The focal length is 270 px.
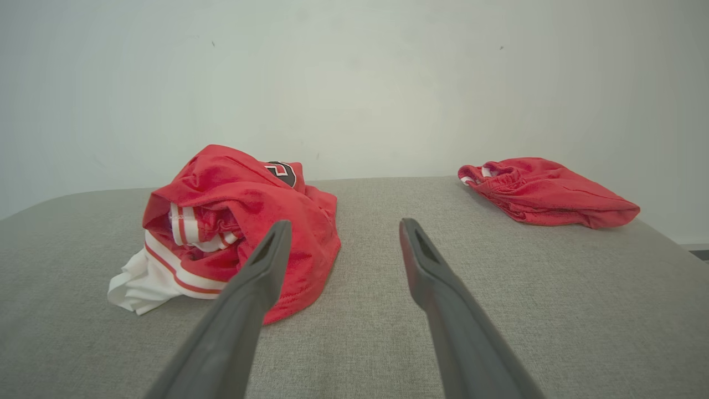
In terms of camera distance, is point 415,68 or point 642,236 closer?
point 642,236

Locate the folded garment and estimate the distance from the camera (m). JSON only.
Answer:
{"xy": [545, 190], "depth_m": 0.315}

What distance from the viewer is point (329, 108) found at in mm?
586

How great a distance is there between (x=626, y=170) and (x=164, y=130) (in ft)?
3.59

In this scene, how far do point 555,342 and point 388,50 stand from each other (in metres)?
0.55

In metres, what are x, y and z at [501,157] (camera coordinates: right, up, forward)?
(0.333, 0.145, 0.610)

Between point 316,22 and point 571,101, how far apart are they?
1.799 ft

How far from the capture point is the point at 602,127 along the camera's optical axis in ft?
1.85

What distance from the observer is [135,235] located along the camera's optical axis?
0.34m

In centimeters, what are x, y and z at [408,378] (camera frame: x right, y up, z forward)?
(3.6, -10.7, 17.9)

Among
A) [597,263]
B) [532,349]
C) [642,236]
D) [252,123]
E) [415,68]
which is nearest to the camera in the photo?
[532,349]

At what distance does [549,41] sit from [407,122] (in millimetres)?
306

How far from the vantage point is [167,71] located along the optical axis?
569mm

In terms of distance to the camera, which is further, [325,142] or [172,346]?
[325,142]

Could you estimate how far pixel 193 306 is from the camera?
9.31 inches

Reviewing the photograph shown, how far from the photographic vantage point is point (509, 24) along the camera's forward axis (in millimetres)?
496

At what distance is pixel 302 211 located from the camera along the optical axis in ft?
0.77

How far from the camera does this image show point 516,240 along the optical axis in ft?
0.95
